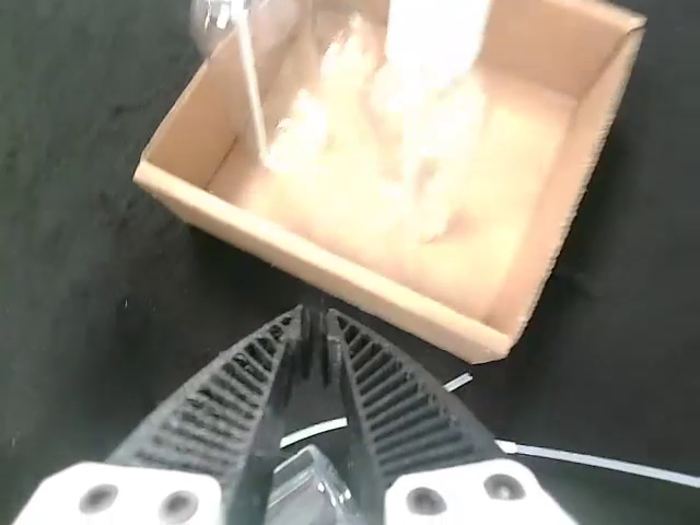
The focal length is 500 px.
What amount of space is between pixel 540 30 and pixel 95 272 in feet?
0.777

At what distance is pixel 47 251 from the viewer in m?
0.243

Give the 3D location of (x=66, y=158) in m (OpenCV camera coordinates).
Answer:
(-0.143, -0.051, 0.257)

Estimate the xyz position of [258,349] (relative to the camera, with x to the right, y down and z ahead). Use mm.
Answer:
(-19, 20, 109)

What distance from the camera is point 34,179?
0.834ft

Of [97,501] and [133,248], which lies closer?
[97,501]

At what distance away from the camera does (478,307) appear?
8.84 inches

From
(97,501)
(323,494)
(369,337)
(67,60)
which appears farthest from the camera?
(67,60)

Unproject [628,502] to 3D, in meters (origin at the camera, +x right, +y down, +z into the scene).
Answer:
(0.115, 0.099, 0.200)

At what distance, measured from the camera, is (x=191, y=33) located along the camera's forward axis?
0.270 meters

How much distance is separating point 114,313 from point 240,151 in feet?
0.323

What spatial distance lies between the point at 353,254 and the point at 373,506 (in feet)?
0.525

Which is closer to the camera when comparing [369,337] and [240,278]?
[369,337]

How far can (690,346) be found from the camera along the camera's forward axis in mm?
214

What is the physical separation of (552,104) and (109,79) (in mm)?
232

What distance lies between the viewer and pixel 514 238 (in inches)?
9.16

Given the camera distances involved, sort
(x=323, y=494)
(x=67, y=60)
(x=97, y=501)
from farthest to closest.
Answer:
1. (x=67, y=60)
2. (x=323, y=494)
3. (x=97, y=501)

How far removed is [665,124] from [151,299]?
10.33 inches

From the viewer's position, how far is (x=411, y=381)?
0.100 meters

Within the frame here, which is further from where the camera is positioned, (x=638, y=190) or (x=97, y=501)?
(x=638, y=190)

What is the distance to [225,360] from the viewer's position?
10.3 cm

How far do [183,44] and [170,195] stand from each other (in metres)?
0.127

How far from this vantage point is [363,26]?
26.0 cm
